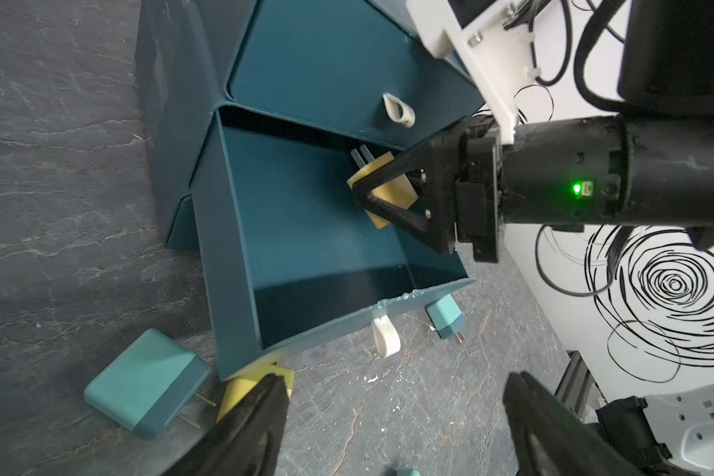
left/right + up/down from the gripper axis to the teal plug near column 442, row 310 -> 64 mm to the right and 187 mm down
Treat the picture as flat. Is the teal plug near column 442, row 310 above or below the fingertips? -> above
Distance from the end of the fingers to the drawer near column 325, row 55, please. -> 142 mm
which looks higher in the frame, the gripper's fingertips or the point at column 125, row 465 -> the gripper's fingertips
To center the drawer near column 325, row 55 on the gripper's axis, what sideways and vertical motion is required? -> 35 mm to the left and 93 mm up
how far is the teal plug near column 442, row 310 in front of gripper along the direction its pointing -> 233 mm
